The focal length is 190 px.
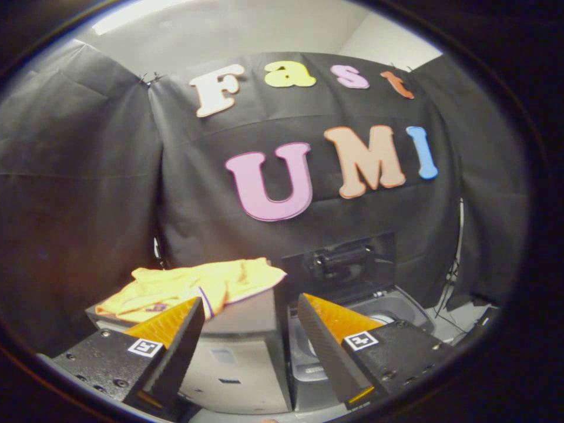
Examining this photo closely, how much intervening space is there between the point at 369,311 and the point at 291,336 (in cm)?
24.7

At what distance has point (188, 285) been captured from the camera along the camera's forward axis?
315 mm

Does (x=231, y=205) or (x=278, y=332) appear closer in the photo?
(x=278, y=332)

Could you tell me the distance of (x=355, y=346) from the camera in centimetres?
6.0

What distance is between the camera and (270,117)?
65.3 cm

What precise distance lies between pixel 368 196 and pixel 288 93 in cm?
56.9

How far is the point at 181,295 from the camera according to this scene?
0.885 ft

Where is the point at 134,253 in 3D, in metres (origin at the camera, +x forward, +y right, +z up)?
(0.473, -0.467, -0.154)

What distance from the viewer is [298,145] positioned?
2.152ft

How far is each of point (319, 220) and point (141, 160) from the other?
2.326ft

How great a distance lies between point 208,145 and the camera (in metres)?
0.656

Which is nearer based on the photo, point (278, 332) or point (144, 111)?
point (278, 332)

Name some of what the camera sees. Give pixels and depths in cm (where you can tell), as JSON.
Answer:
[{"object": "washing machine", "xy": [388, 308], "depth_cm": 44.6}, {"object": "yellow garment", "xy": [200, 283], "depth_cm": 32.7}, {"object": "light floor", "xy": [465, 329]}]

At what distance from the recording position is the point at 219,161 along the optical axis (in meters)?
0.665

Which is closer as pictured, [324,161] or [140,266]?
[140,266]

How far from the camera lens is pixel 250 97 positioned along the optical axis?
2.129 feet

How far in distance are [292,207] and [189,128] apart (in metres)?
0.547

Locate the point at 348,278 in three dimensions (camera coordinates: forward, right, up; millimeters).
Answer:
(498, 195, -214)
